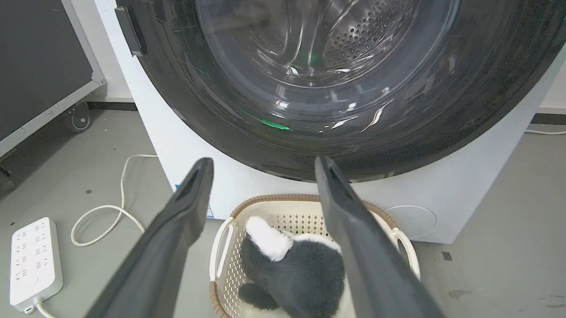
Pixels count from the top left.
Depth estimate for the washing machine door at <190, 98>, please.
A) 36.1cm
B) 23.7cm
A
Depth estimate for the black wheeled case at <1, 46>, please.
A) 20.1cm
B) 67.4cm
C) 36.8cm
B
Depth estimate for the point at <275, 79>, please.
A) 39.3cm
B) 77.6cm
A
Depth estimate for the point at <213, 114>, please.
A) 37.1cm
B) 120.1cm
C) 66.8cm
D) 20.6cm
A
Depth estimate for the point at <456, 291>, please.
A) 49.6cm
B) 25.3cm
A
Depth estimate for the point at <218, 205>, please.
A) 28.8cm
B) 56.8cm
B
